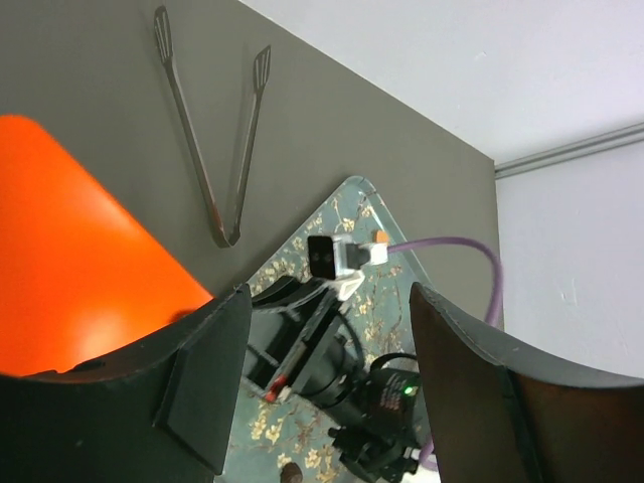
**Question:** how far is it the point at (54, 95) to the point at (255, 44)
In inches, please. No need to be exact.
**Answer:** about 11 inches

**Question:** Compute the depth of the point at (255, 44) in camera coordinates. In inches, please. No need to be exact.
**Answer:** about 21 inches

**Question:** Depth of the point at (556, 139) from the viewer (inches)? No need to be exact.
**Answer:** about 35 inches

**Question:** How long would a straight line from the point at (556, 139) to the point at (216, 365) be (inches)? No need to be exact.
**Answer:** about 39 inches

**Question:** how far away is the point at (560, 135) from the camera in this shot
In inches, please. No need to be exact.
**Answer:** about 34 inches

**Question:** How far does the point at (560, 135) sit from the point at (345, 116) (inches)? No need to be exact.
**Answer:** about 21 inches

